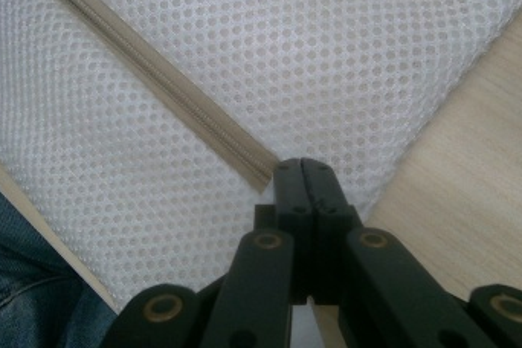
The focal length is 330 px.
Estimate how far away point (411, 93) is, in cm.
10.8
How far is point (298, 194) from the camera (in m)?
0.077
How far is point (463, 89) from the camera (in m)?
0.109
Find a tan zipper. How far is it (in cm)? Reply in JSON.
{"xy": [197, 110], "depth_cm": 12.0}
